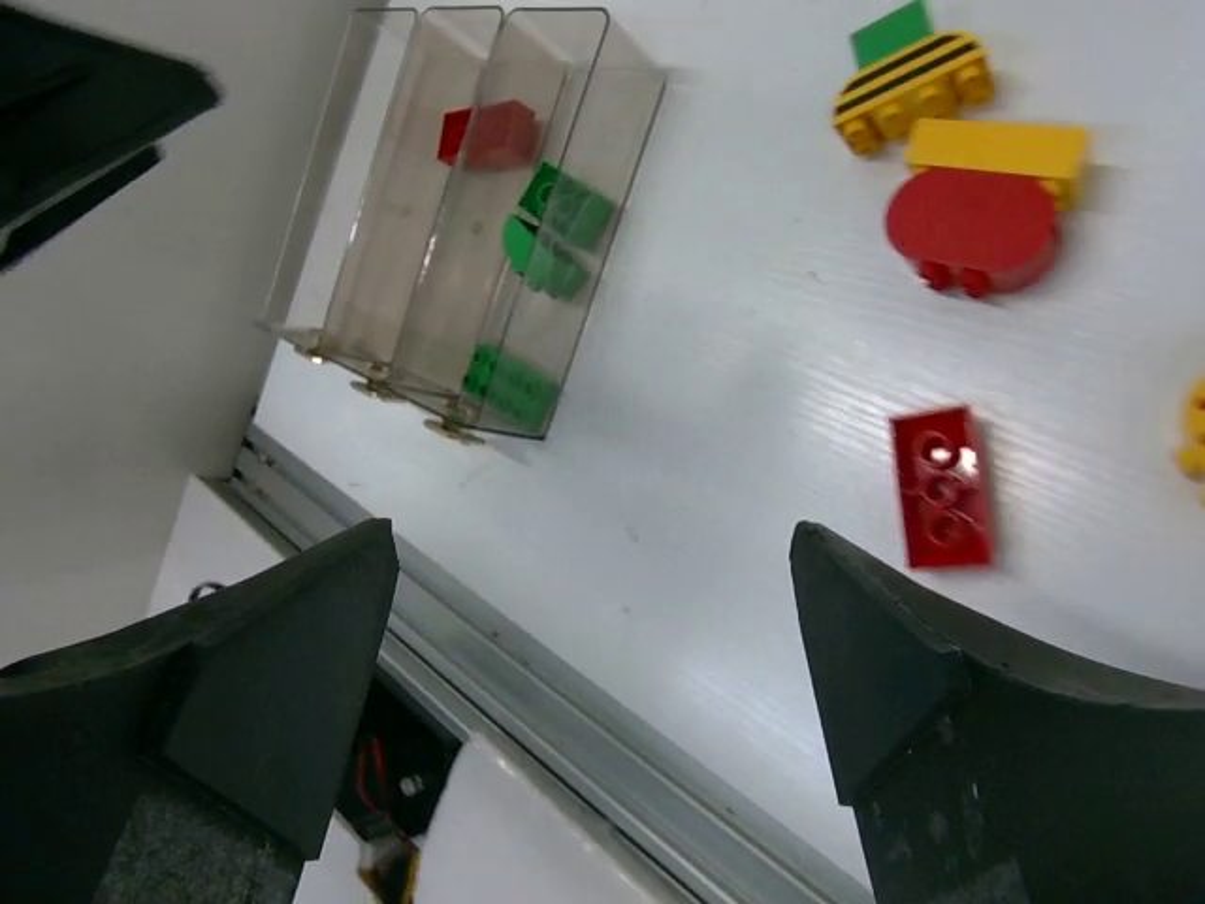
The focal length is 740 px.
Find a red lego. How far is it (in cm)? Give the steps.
Pixel: (938, 452)
Edge pixels: (934, 411), (951, 567)
Span in the image = sqrt((951 - 934)^2 + (567 - 411)^2) = 157 px
Physical span ≈ 6.2 cm
Depth = focal length * physical span / span in the image = 740 * 6.2 / 157 = 29.2 cm
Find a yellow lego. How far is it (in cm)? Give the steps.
Pixel: (938, 74)
Edge pixels: (894, 55), (921, 115)
Span in the image = sqrt((921 - 894)^2 + (115 - 55)^2) = 66 px
Physical span ≈ 2.7 cm
Depth = focal length * physical span / span in the image = 740 * 2.7 / 66 = 30.3 cm
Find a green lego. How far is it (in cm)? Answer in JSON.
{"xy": [880, 36], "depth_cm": 31.6}
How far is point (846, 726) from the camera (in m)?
0.113
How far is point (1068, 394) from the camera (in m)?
0.288
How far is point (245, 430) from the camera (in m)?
0.676
